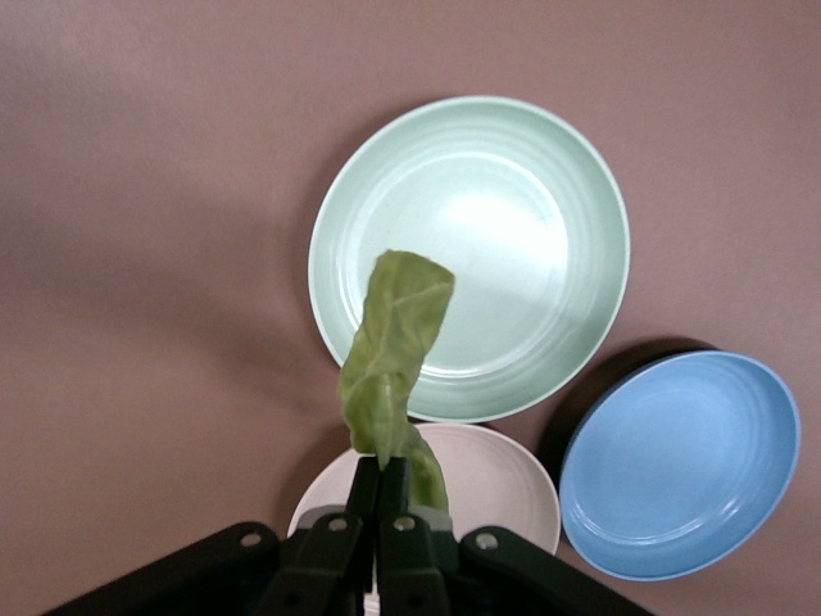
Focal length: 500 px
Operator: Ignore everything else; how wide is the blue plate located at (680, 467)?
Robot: about 19.4 centimetres
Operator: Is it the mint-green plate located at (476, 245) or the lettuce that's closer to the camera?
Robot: the lettuce
